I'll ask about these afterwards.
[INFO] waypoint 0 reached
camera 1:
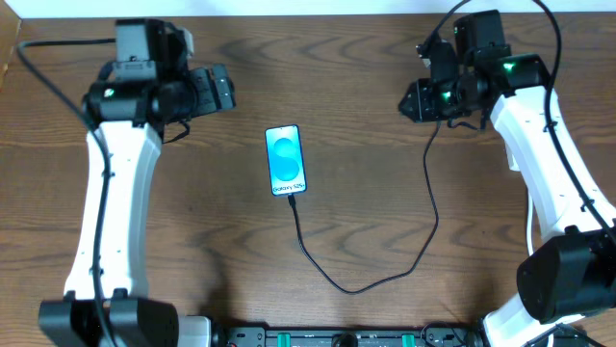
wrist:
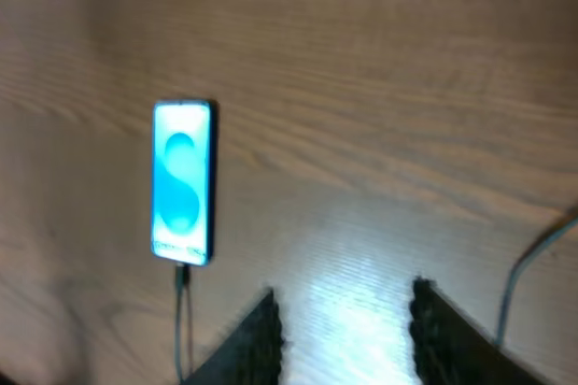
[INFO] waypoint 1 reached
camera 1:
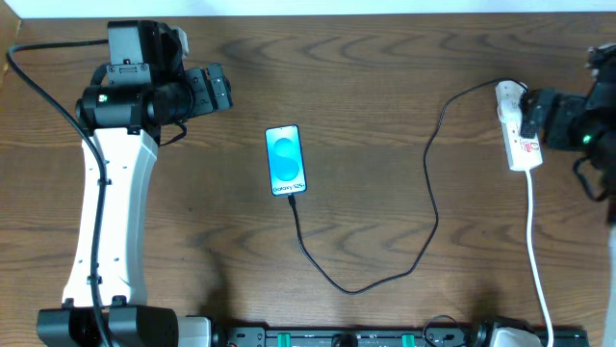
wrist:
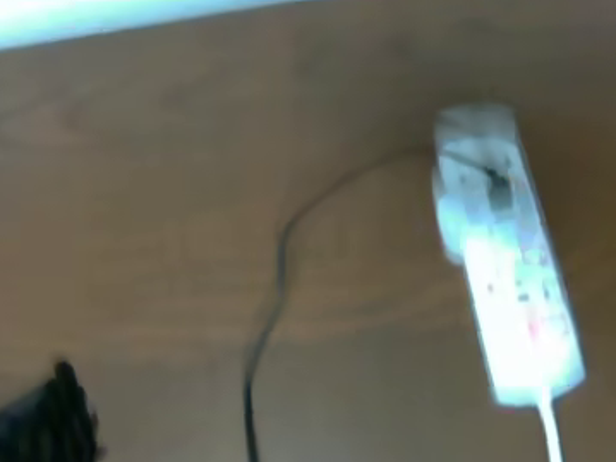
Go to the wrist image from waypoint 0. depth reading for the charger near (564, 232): 23.6 centimeters
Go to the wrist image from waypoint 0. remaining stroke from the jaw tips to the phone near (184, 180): 24.3 centimeters
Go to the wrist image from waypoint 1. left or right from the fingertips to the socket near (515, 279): Right
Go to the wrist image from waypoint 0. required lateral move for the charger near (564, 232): Right
